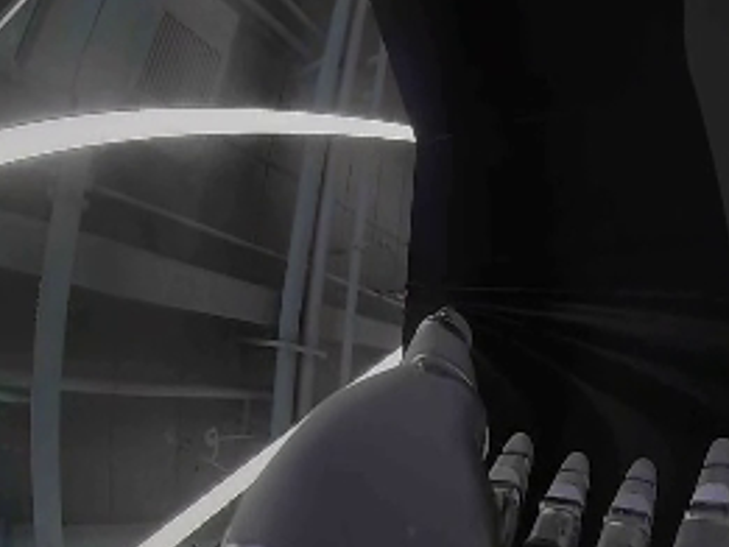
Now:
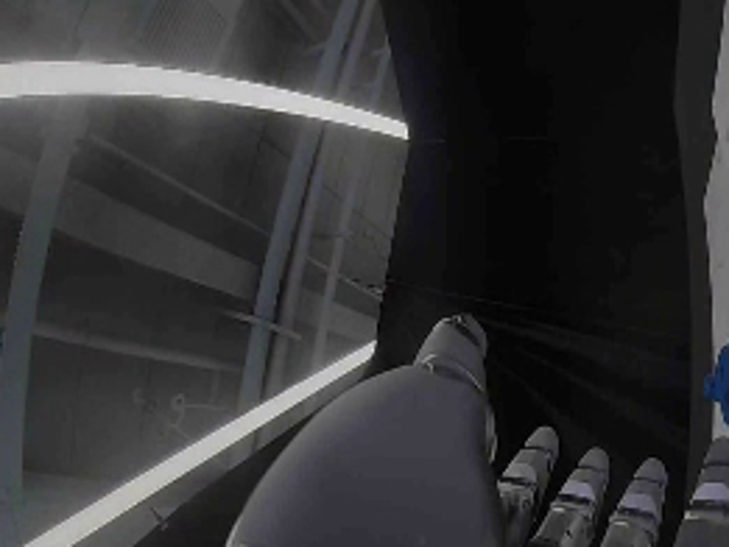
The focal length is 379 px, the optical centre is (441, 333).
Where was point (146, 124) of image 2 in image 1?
[152, 167]
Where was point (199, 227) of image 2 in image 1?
[215, 260]
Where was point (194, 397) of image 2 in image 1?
[226, 430]
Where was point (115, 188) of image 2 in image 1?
[128, 235]
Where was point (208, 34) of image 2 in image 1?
[203, 70]
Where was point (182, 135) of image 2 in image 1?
[189, 172]
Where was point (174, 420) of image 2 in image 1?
[209, 454]
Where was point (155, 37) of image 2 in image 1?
[151, 81]
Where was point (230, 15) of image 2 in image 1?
[223, 47]
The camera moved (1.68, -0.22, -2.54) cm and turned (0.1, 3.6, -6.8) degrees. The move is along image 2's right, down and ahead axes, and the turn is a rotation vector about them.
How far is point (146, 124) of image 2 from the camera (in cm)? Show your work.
Same point in image 1: (152, 167)
Lens distortion: too large to triangulate
Estimated depth ≈ 162.2 cm
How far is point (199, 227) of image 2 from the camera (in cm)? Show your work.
Same point in image 1: (215, 260)
Lens distortion: too large to triangulate
Estimated depth ≈ 200.2 cm
